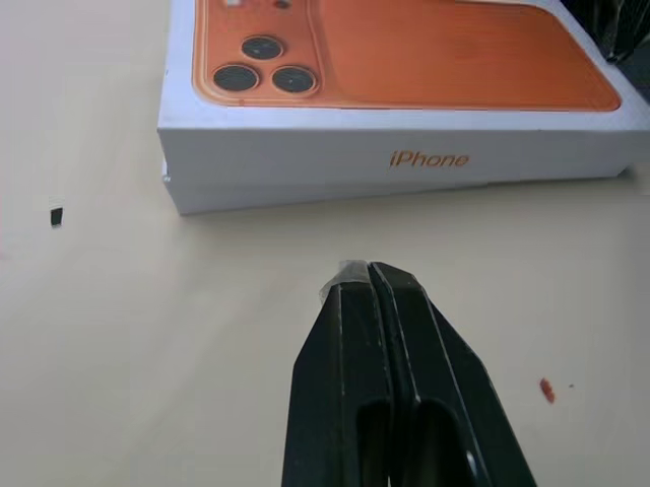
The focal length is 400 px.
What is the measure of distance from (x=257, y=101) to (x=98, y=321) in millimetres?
96

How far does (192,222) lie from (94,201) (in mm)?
44

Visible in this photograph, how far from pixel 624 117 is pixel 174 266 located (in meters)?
0.19

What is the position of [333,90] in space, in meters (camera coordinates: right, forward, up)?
(0.004, 0.146, 0.057)

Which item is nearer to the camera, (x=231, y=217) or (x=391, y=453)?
(x=391, y=453)

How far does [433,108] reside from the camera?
0.15 meters

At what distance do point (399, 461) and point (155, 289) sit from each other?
0.12 metres

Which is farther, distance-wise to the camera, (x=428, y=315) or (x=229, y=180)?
(x=229, y=180)

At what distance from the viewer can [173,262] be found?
154 mm

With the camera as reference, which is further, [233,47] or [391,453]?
[233,47]

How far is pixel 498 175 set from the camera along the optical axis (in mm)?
171

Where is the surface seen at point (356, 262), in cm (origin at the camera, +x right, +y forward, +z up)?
(0.9, 10.5, -0.4)

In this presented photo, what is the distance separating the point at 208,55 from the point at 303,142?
0.05 meters

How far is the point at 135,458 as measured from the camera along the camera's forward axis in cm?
12.1

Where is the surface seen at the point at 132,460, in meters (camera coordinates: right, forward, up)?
(-0.057, 0.120, -0.065)

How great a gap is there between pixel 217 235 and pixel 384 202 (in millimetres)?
70

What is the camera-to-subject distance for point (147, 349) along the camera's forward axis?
0.450 ft

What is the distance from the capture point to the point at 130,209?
16.6 cm

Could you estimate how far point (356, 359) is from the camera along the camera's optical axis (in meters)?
0.06

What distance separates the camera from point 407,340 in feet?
0.21

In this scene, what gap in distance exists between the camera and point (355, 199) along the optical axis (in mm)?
169
